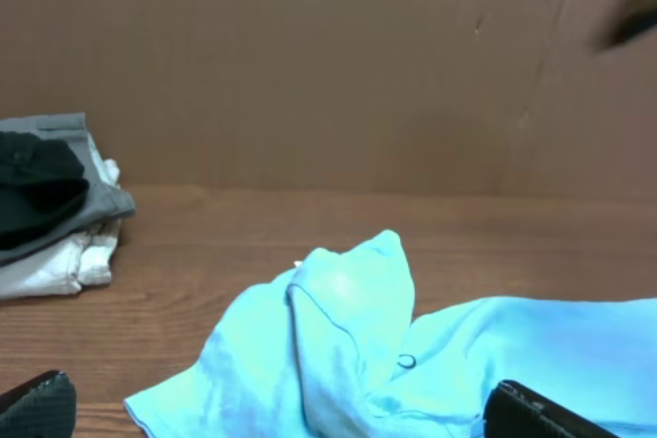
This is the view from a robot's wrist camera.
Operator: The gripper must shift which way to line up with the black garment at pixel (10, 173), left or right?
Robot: left
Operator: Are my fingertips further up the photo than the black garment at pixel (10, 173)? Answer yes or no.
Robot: No
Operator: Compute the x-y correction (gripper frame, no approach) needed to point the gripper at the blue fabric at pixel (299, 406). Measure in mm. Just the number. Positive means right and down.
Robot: [10, 142]
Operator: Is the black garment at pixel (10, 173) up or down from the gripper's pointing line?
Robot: down
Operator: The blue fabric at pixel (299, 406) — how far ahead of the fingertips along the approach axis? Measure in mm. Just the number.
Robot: 130
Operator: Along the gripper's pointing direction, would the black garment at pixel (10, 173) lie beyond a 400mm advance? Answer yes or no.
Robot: No
